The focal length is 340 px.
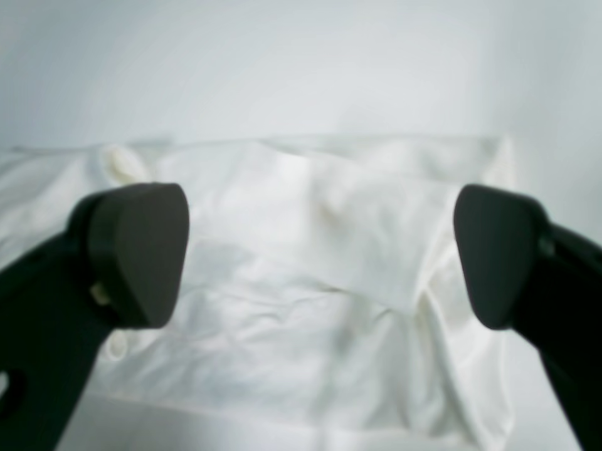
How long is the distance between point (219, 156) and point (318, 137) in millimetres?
94

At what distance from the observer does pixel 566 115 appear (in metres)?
0.25

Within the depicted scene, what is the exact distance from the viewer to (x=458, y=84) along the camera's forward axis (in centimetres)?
28.1

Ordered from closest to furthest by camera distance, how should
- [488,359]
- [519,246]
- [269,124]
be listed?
[519,246], [488,359], [269,124]

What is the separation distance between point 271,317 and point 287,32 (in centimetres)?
27.6

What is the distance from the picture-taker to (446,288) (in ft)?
0.80

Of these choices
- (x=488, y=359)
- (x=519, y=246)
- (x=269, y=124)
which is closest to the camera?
(x=519, y=246)

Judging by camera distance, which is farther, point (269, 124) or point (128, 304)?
point (269, 124)

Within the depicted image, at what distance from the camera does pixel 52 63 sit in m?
0.43

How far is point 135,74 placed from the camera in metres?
0.38

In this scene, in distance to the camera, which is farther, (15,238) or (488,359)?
(15,238)

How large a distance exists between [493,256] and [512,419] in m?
0.20

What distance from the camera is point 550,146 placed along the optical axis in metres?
0.25

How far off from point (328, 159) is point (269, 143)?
0.06 metres

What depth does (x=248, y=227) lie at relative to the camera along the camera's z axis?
0.30 m

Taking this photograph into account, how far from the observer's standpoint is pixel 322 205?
28.4 centimetres

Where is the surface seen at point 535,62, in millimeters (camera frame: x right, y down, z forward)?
(190, -132, 268)

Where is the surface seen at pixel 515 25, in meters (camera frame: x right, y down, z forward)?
(0.183, -0.171, 0.282)

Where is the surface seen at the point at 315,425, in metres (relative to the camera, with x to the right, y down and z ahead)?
(0.011, 0.142, 0.242)

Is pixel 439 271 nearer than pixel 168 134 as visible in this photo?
Yes

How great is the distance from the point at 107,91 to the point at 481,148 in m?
0.39

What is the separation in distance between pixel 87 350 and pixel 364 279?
0.21 metres

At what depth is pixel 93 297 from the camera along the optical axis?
0.226 ft
